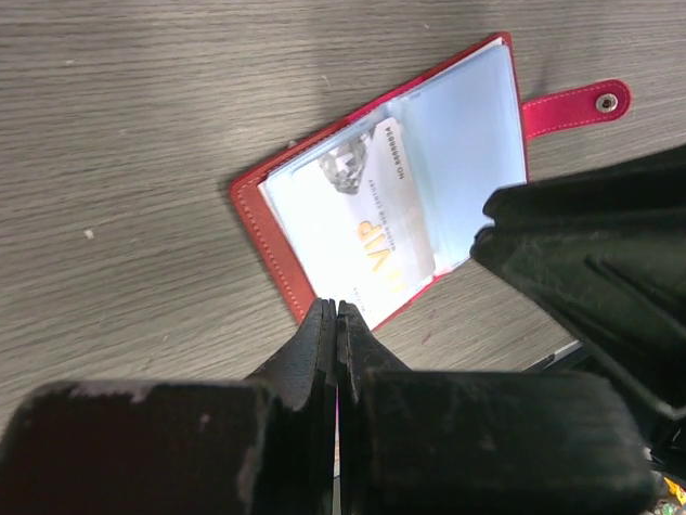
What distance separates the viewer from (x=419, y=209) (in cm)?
20.6

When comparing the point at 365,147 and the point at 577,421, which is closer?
the point at 577,421

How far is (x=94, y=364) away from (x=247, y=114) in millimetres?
110

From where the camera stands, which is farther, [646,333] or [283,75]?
[283,75]

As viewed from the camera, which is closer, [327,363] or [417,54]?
[327,363]

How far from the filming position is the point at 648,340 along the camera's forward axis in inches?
5.36

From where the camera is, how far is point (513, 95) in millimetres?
216

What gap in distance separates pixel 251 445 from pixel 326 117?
0.528 ft

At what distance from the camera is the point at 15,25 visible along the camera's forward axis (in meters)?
0.119

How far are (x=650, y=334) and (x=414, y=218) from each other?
0.346ft

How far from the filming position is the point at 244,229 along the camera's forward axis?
0.564 ft

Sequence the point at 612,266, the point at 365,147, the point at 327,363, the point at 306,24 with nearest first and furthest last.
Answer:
the point at 327,363, the point at 612,266, the point at 306,24, the point at 365,147

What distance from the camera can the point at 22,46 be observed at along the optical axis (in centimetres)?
12.1

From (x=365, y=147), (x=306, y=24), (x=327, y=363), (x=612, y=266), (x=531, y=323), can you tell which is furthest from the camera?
(x=531, y=323)

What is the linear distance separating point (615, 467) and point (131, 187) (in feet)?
0.504

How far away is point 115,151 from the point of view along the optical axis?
0.140 m

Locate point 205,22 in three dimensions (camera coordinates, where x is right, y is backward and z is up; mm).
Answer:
(-46, -142, 79)

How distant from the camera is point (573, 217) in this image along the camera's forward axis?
0.136 m

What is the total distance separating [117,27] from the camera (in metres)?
0.131

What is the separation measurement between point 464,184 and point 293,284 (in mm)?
101

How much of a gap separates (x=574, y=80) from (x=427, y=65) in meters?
0.113

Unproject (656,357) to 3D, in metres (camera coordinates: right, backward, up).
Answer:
(0.102, -0.136, -0.032)

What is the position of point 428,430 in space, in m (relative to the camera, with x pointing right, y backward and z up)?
(0.006, -0.031, -0.013)
